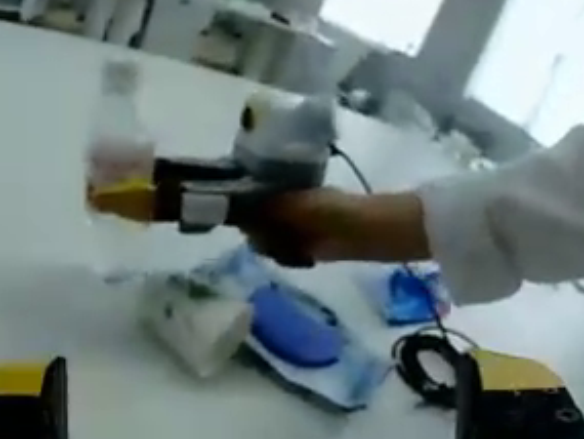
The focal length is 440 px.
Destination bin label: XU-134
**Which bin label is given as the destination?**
The destination bin label is XU-134.

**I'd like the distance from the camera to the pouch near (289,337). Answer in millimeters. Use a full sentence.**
The depth of the pouch near (289,337) is 407 mm.

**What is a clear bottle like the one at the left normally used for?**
It is normally used for holding liquids, such as drinks.

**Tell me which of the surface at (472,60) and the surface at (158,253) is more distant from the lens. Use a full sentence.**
Comparing the surface at (472,60) with the surface at (158,253), the object at greater depth is the surface at (472,60).

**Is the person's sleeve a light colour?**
Yes, the sleeve is a light colour.

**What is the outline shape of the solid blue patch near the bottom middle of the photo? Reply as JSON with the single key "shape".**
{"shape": "oval"}

